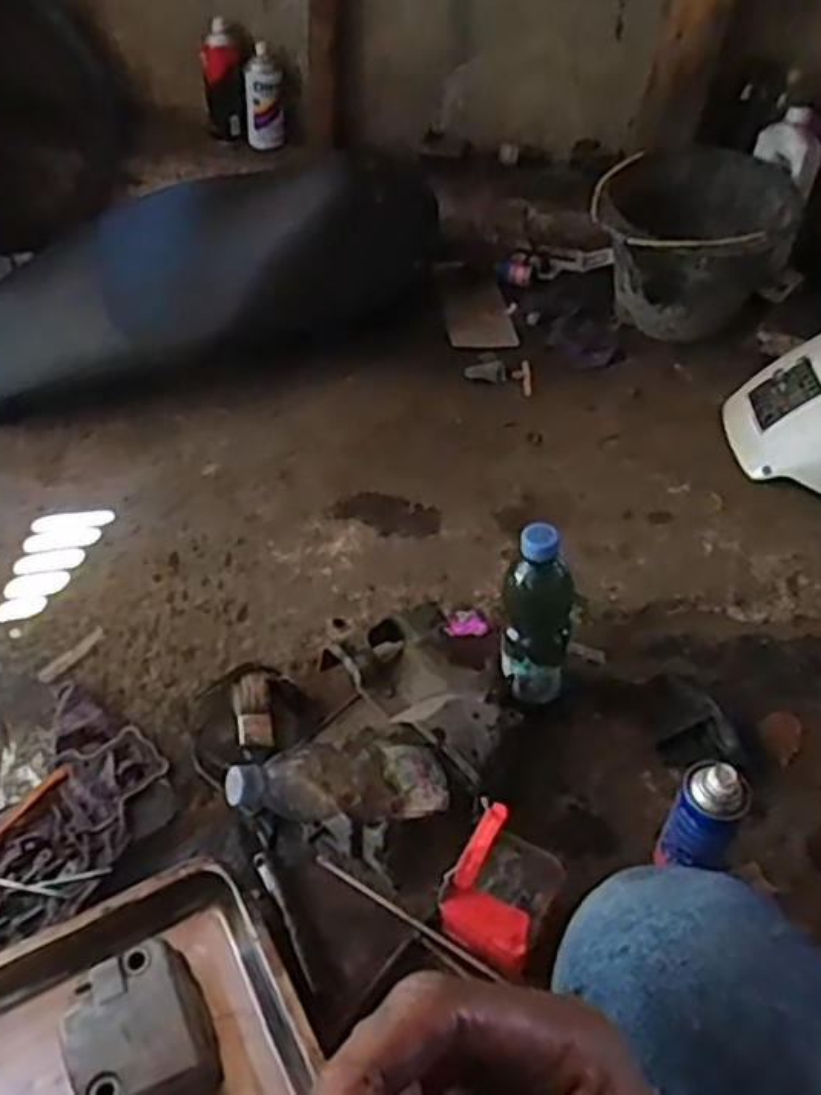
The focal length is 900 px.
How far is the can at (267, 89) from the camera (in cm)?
151.0
